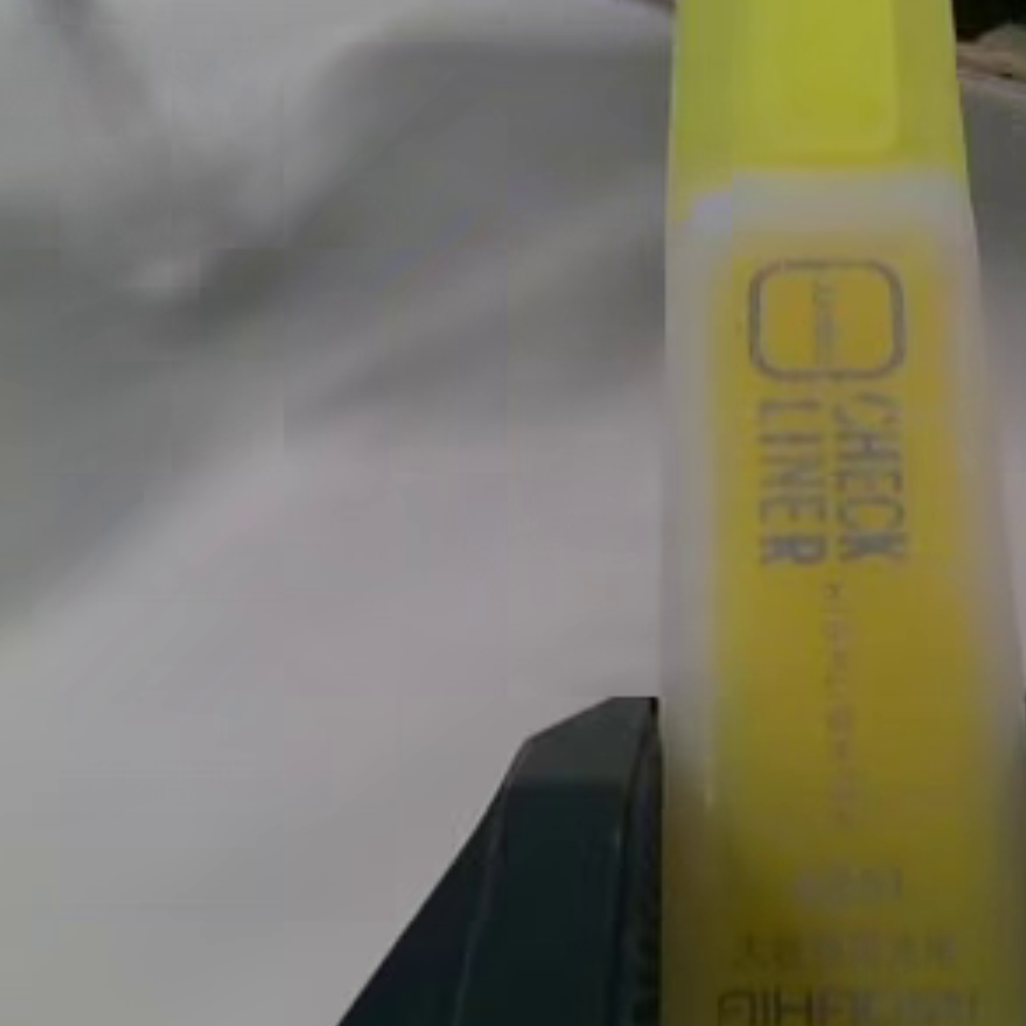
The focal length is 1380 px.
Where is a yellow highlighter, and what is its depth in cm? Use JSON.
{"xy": [859, 1024], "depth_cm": 7.9}
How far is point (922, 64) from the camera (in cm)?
10.7
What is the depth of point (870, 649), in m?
0.086
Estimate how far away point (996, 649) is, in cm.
8.7
